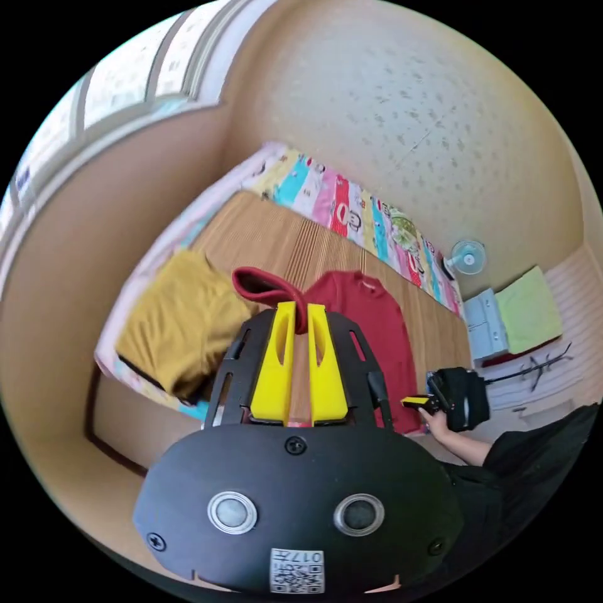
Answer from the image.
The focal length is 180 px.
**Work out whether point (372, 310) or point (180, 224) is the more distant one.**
point (372, 310)

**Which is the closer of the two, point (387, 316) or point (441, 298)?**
point (387, 316)

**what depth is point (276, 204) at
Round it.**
86 cm

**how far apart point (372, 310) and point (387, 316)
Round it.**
12 cm

